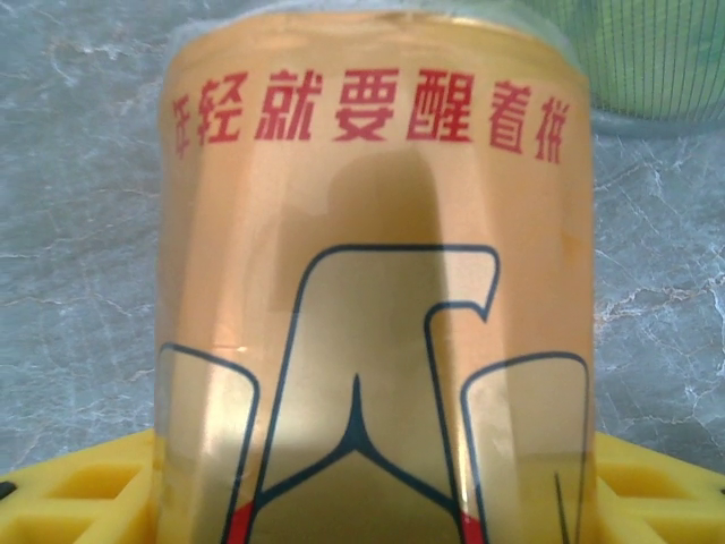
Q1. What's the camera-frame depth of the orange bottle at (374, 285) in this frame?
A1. ~2.1 inches

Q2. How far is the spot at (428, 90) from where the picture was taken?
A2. ~2.1 inches

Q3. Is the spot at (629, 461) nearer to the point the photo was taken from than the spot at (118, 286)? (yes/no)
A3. yes

